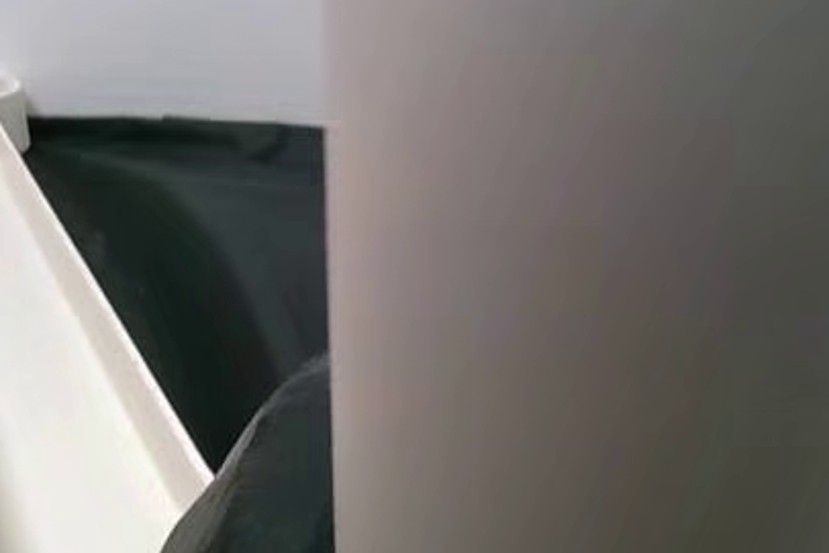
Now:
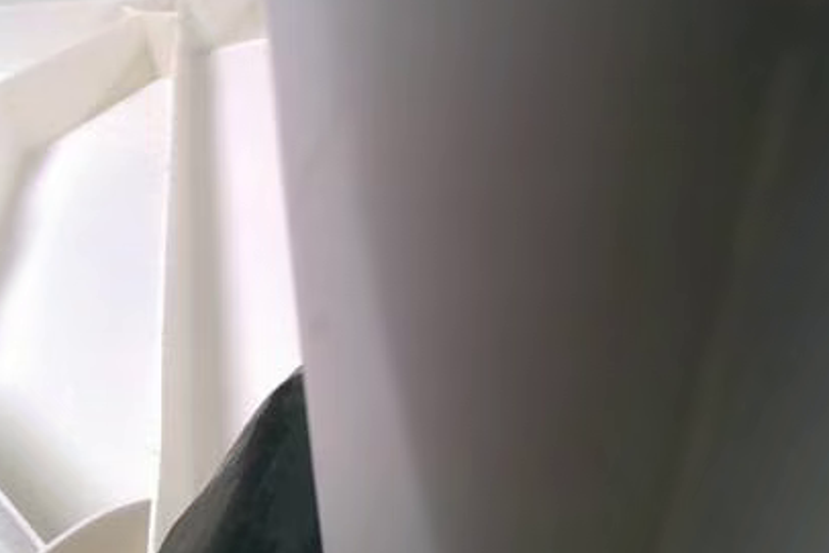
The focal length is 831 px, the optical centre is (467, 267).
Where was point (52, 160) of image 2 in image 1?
out of view
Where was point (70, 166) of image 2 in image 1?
out of view
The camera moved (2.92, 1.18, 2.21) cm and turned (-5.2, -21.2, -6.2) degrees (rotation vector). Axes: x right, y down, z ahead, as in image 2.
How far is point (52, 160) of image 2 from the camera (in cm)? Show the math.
Match in image 1: out of view, so can't triangulate
Depth ≈ 30.8 cm
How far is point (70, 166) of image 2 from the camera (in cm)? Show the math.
Match in image 1: out of view, so can't triangulate
Depth ≈ 30.3 cm
